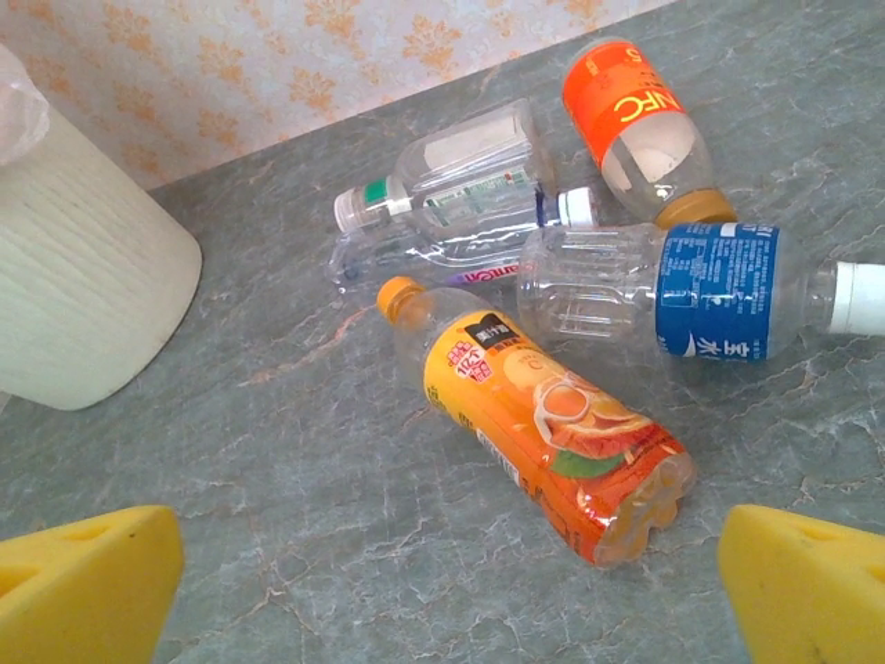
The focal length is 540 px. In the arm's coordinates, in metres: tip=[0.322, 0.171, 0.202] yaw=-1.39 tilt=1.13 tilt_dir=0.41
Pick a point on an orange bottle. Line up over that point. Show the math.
Orange bottle: at (553, 443)
Going straight down, the gripper lands at: (645, 638)
Gap right in the image ≈ -0.013 m
Gap up in the image ≈ 0.067 m
Image right, in the arm's axes = (cos(yaw), sin(yaw)) = (cos(-1.39), sin(-1.39)) = (0.180, -0.984)
Image up, in the arm's axes = (-sin(yaw), cos(yaw)) = (0.984, 0.180)
Move = gap right * image right + gap up * image up = -0.013 * (0.180, -0.984) + 0.067 * (0.984, 0.180) = (0.064, 0.025) m
New position = tip + move = (0.322, 0.171) + (0.064, 0.025) = (0.386, 0.196) m
Length of the move = sqrt(0.064^2 + 0.025^2) = 0.069 m
Lined up before the move (within 0.02 m)? 0.069 >= 0.02, so no
